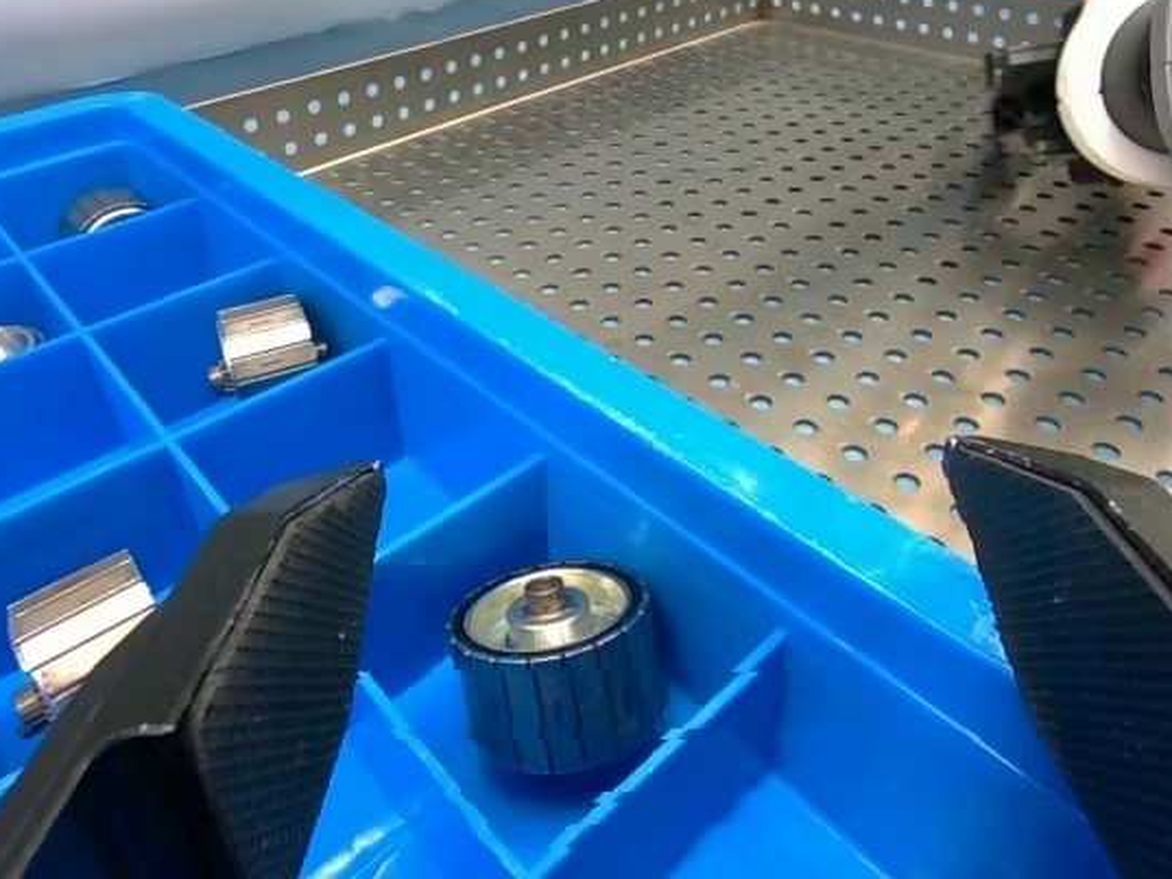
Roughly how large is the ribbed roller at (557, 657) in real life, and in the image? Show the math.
Actual size ≈ 3.5 cm
Opposite edges: (538, 568), (582, 773)
Apparent size = sqrt((582 - 538)^2 + (773 - 568)^2) = 210 px
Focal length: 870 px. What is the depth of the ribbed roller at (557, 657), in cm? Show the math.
Distance = focal length * actual size / apparent size = 870 * 3.5 / 210 = 14.5 cm
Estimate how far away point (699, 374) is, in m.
0.271
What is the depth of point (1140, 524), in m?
0.073
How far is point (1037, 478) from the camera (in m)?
0.086
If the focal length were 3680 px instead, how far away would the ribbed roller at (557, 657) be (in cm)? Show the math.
Distance = focal length * actual size / apparent size = 3680 * 3.5 / 210 = 61.3 cm
